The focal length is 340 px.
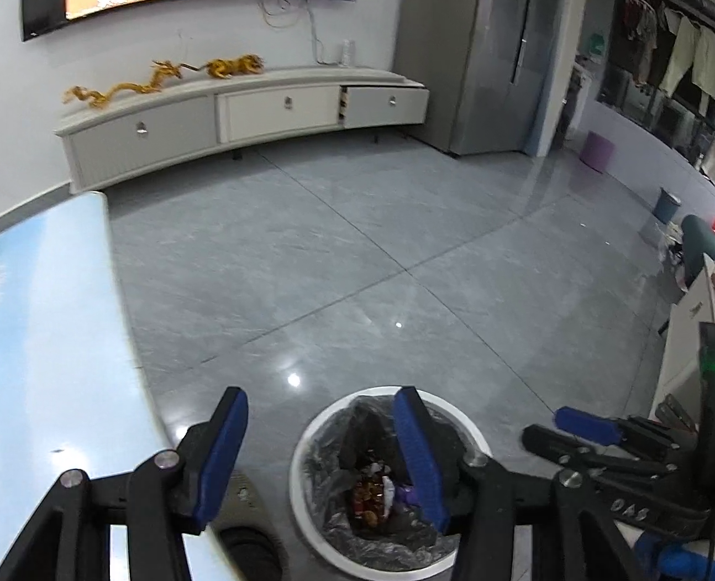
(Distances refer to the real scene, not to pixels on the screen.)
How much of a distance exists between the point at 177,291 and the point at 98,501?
0.87 meters

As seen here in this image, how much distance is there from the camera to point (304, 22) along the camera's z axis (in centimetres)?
128.7

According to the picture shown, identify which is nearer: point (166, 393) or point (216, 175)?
point (166, 393)

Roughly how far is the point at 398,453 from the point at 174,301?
683 millimetres

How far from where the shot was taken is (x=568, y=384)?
78.4 centimetres

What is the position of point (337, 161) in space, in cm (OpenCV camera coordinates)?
(-8.6, -60.9, 152.4)

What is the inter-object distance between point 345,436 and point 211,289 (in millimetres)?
624

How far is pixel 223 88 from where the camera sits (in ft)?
3.52

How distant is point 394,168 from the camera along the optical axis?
1546 millimetres

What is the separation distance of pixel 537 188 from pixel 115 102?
2.18 meters

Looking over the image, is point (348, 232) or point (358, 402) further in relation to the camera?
point (348, 232)

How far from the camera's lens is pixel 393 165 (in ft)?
5.17

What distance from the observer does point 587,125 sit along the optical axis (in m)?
2.65

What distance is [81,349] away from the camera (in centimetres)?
17.8

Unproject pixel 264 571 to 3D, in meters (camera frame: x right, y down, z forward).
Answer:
(-0.100, 0.335, 0.290)

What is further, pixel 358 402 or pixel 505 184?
pixel 505 184

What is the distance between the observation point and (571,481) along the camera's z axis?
0.07 metres

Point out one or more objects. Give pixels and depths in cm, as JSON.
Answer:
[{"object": "trash bin", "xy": [304, 491], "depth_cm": 30.5}]
